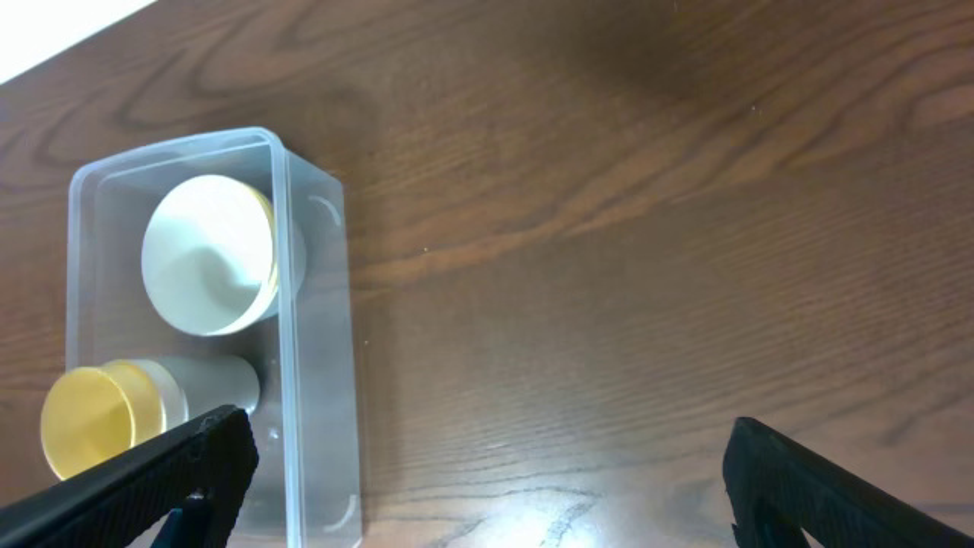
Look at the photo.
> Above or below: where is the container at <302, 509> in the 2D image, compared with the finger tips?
The container at <302, 509> appears below the finger tips in the 2D image.
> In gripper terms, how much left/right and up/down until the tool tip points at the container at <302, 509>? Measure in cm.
10.9 cm left and 18.0 cm down.
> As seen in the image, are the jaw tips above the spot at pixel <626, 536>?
Yes.
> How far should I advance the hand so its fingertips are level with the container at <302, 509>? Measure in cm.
Something like 13.6 cm.
